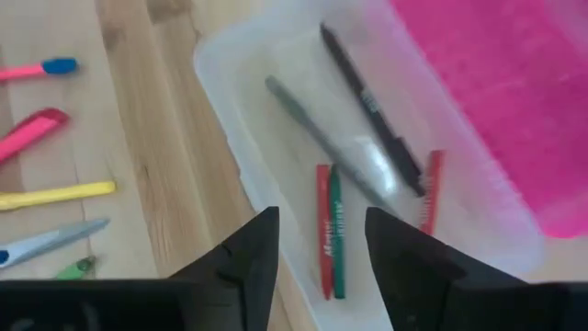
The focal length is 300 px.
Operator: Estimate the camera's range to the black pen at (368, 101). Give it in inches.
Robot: Around 8.3 inches.
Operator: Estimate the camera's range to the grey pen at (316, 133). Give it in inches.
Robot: Around 8.7 inches.
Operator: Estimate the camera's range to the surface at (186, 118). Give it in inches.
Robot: Around 9.2 inches.
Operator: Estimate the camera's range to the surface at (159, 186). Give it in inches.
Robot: Around 8.8 inches.
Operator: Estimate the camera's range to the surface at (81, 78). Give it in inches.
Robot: Around 9.7 inches.
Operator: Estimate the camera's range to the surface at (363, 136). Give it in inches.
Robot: Around 8.5 inches.
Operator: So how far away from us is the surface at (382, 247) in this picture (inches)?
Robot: Around 3.5 inches.
